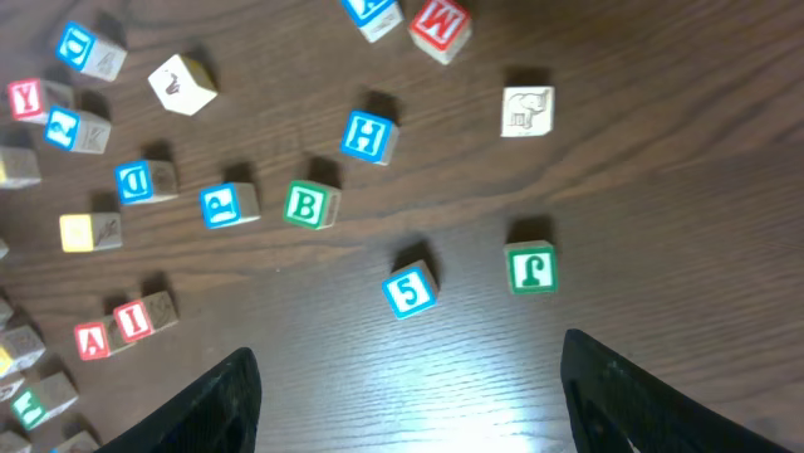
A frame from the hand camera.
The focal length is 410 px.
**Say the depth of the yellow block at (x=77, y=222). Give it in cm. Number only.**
33.3

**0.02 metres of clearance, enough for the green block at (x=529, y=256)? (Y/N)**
N

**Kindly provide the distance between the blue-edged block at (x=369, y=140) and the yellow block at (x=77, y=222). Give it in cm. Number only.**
25.6

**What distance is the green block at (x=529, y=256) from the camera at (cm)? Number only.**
27.0

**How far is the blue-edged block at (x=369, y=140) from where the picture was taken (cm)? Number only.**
28.4

